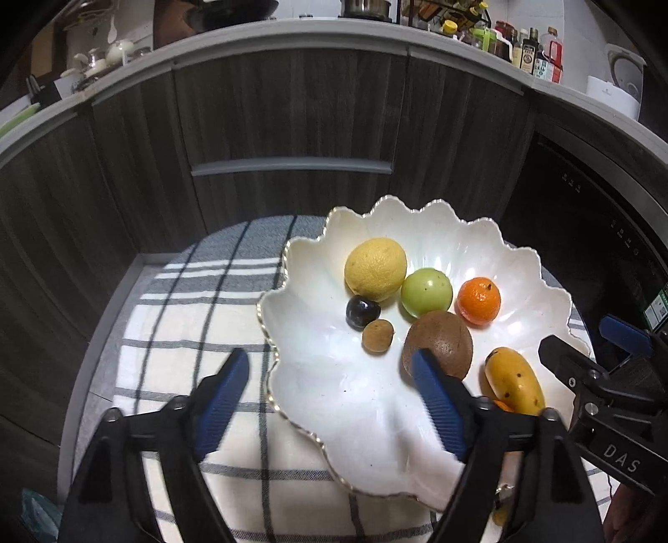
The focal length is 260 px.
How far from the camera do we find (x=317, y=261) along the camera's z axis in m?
0.223

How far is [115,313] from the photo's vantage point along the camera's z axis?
72.5cm

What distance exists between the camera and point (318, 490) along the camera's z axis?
0.139 m

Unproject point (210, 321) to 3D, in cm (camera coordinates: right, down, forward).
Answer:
(-11.8, 3.7, 22.9)

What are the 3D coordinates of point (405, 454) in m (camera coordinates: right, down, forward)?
(0.053, 0.122, 0.148)

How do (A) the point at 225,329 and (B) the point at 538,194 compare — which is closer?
(A) the point at 225,329

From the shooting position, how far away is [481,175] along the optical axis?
63.3 centimetres

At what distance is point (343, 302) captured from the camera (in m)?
0.238

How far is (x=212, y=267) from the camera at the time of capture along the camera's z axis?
0.278 meters

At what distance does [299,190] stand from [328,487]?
701 millimetres

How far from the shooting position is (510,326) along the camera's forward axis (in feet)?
0.722

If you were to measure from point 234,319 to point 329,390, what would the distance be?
0.381 ft

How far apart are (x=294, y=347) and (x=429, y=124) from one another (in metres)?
0.653

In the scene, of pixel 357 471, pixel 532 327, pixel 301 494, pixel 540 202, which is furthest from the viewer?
pixel 540 202

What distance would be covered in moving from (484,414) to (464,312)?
17.6cm

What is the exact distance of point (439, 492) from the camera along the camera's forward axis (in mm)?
109

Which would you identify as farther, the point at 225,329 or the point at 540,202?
the point at 540,202

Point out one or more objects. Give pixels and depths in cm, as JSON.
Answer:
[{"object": "dark plum", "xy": [362, 312], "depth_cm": 21.1}, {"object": "white scalloped bowl", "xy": [301, 376], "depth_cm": 16.4}, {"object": "green fruit", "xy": [426, 291], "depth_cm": 20.4}, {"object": "kiwi", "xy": [439, 345], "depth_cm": 16.4}, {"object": "lemon", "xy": [375, 270], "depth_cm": 21.0}, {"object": "checked cloth", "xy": [188, 326], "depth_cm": 22.3}]
